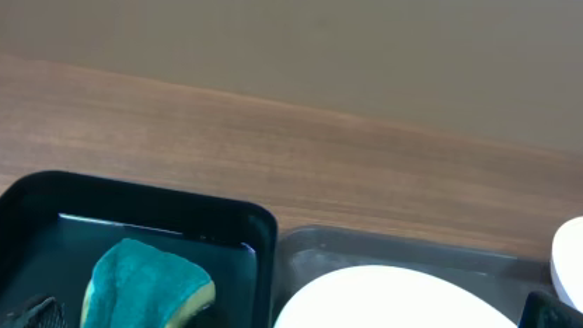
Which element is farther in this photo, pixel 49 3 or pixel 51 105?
pixel 49 3

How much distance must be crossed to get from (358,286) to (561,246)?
185mm

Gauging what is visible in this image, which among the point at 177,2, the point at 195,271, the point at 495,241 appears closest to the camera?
the point at 195,271

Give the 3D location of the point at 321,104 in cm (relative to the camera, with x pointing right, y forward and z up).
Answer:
(4.1, 62.2, 8.2)

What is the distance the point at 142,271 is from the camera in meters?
0.280

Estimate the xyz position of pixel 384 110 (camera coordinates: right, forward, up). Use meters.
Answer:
(0.128, 0.625, 0.074)

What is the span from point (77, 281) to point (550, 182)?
1.756 ft

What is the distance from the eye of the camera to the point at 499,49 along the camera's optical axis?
0.577 metres

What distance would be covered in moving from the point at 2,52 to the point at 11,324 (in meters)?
0.634

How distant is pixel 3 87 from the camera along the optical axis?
515 millimetres

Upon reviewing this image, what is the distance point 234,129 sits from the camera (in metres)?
0.530

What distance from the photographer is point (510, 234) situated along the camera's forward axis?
0.448m

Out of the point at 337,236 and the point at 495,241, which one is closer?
the point at 337,236

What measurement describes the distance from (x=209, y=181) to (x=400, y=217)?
0.610 ft

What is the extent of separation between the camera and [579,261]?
386 millimetres

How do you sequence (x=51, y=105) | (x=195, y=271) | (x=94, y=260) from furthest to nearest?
(x=51, y=105), (x=94, y=260), (x=195, y=271)

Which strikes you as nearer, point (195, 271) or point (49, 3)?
point (195, 271)

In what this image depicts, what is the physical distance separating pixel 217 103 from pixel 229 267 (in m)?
0.296

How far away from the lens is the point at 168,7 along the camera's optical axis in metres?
0.557

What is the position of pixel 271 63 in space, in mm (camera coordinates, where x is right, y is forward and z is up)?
(-26, 593, 131)

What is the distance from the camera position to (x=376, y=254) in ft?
1.242

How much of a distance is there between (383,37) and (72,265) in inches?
17.24

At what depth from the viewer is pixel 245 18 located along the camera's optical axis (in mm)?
564
